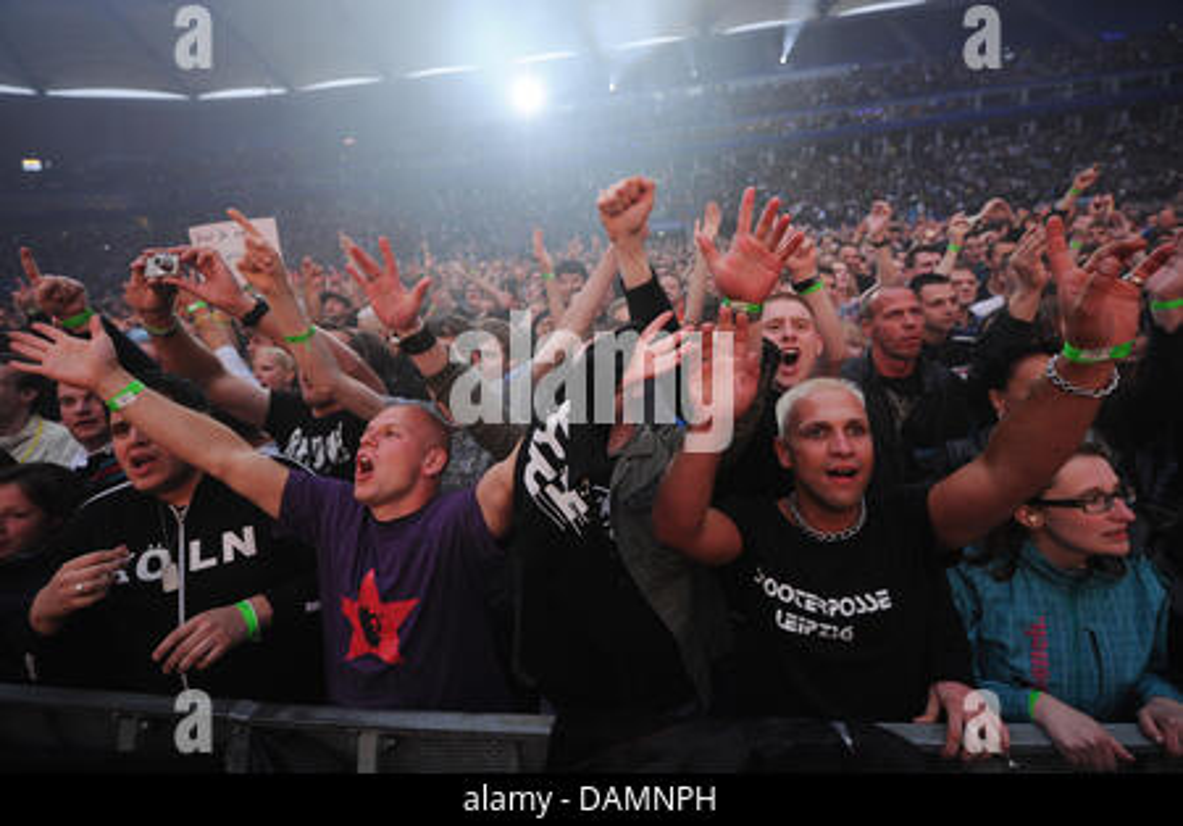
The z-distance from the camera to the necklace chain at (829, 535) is 113.8 centimetres.
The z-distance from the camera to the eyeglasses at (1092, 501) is 111.1 centimetres.
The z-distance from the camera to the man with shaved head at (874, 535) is 113.3 centimetres.
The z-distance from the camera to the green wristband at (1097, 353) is 96.1 centimetres.
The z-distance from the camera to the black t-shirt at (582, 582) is 109.8 centimetres.
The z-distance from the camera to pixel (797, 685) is 110.1 centimetres.
